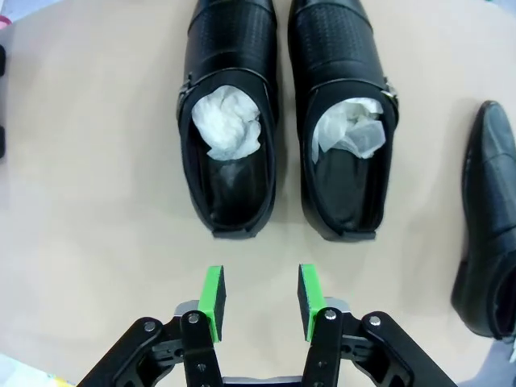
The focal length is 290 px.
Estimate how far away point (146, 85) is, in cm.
27.6
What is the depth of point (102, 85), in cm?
27.6
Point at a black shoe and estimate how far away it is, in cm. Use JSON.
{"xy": [231, 48], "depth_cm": 20.4}
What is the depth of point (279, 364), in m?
0.334
